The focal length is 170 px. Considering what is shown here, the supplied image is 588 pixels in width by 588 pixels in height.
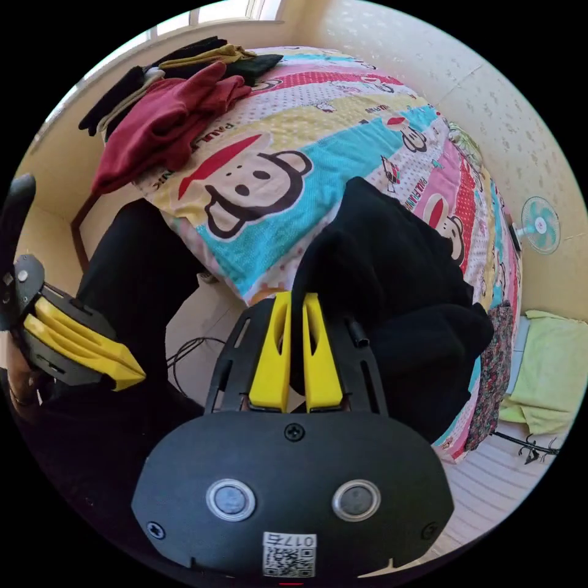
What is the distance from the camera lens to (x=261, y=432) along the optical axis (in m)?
0.044

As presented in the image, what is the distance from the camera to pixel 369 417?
4.7 centimetres

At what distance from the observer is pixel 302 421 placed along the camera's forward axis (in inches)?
1.88

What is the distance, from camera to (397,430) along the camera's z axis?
42mm

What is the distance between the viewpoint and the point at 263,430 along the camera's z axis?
0.045 metres

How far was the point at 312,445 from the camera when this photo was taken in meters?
0.041

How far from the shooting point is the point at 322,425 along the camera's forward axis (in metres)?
0.046

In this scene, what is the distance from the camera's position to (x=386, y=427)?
0.043m

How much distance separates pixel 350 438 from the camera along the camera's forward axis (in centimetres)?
4.2
